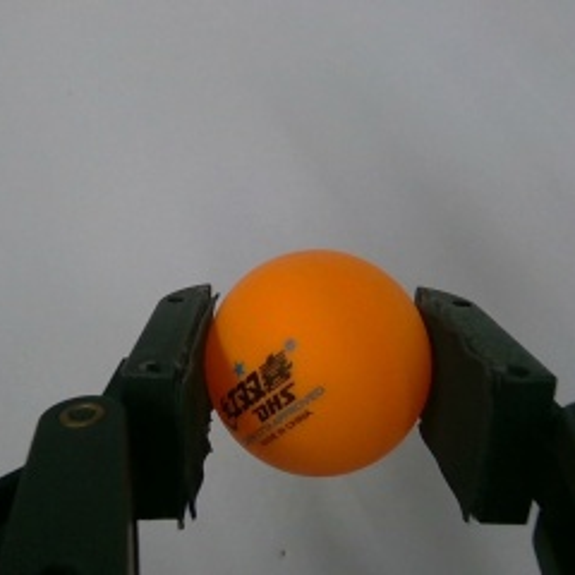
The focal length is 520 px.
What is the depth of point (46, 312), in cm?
18.3
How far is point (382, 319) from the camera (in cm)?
7.1
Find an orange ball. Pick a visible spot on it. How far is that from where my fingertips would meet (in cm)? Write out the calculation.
Where the fingertips would meet: pixel (301, 317), depth ≈ 11.2 cm
Orange ball: pixel (319, 343), depth ≈ 6.9 cm
Ahead = object depth - fingertip depth = 6.9 - 11.2 = -4.3 cm
Right of the fingertips ≈ -0.1 cm
Down from the fingertips ≈ 0.1 cm
Total distance = √(ahead² + right² + down²) = √((-4.3)² + (-0.1)² + 0.1²) = 4.3 cm
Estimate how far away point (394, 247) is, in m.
0.180
